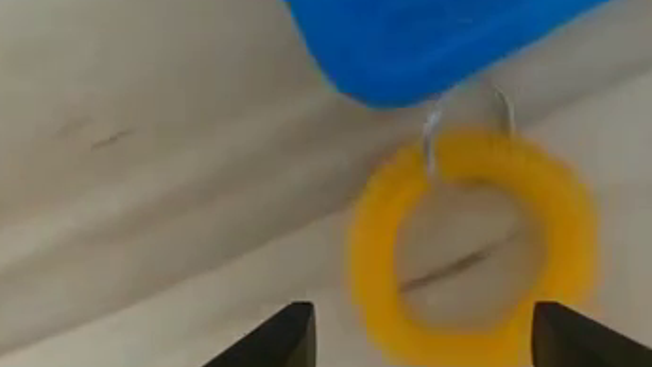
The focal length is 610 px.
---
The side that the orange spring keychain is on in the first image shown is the right.
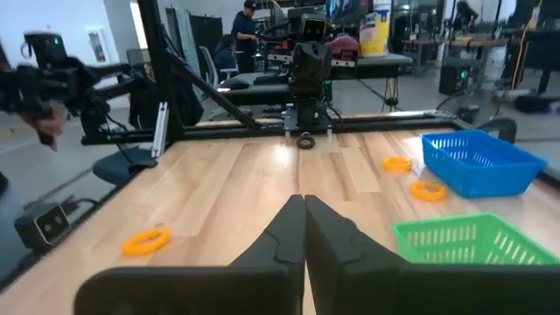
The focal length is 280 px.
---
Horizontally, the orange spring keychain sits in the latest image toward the left.
